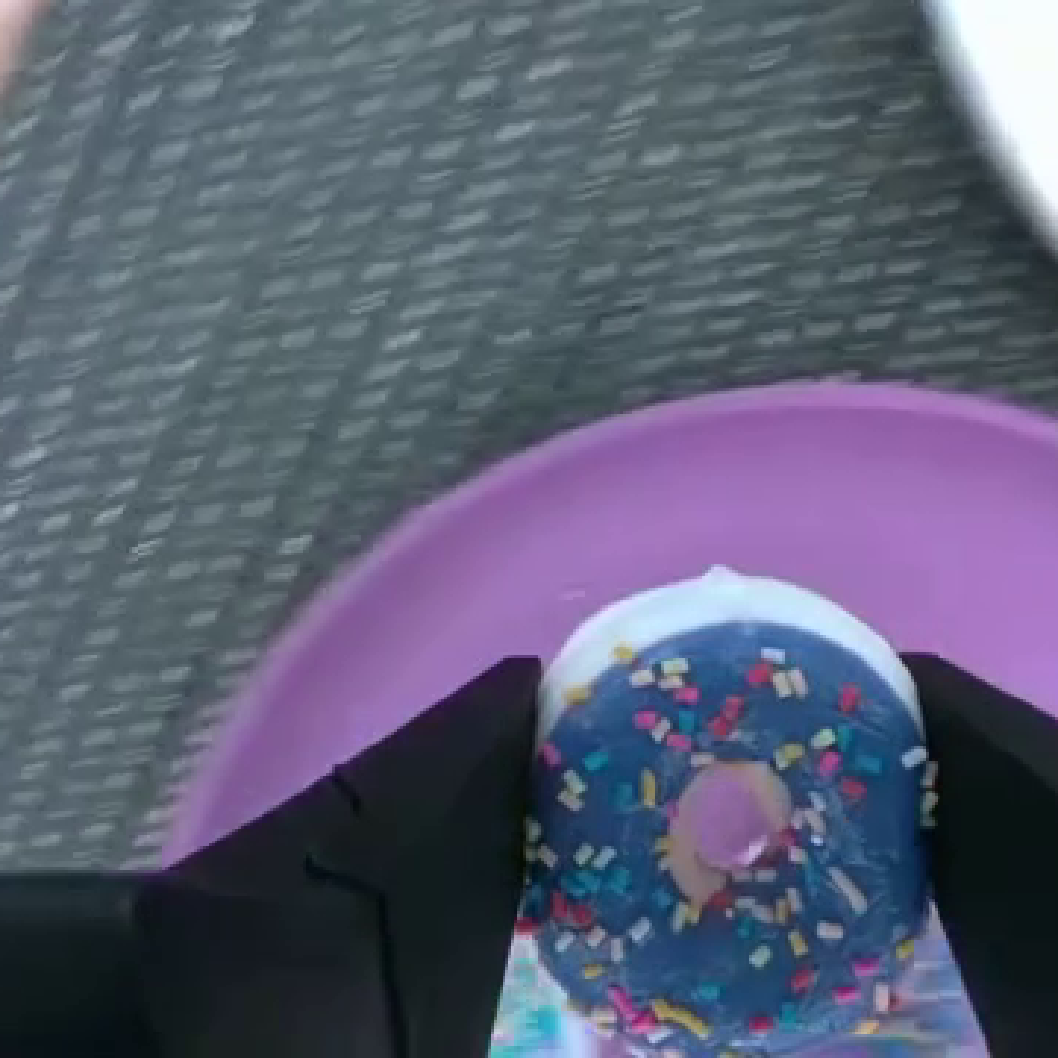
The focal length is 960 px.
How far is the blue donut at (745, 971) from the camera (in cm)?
9.2
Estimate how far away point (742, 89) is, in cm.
14.7
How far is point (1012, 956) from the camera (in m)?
0.079
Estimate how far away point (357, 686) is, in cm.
13.8
